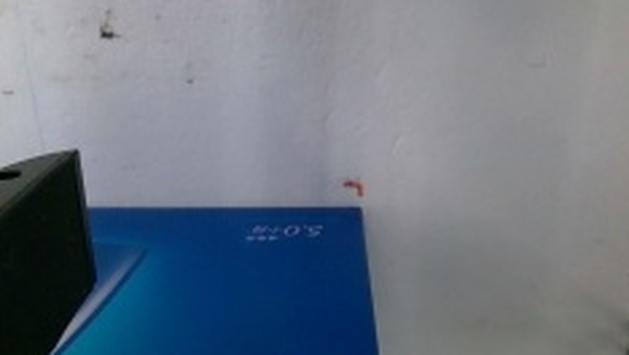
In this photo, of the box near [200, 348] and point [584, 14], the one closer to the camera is the box near [200, 348].
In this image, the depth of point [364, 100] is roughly 26.9 centimetres.
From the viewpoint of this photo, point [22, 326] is 8.0 centimetres away.
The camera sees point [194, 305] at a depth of 20.4 centimetres.
